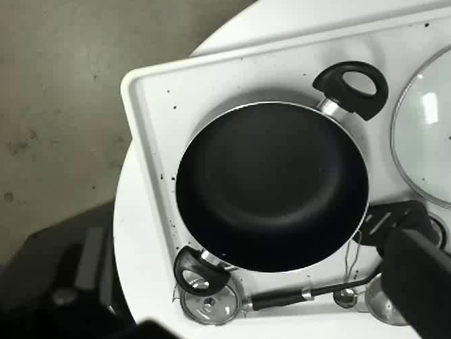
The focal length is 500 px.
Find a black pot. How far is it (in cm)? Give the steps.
Pixel: (269, 189)
Endpoints: (251, 102), (313, 264)
Size in pixels = √((313 − 251)² + (264 − 102)²) = 173 px
Physical size ≈ 24.6 cm
Depth = focal length × physical size ÷ size in pixels = 500 × 24.6 ÷ 173 = 71.1 cm
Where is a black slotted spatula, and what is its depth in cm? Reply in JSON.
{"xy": [406, 213], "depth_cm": 69.7}
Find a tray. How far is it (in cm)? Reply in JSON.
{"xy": [149, 128], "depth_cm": 76.7}
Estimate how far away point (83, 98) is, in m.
1.63
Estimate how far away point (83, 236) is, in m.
1.59
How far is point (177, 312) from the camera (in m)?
0.91
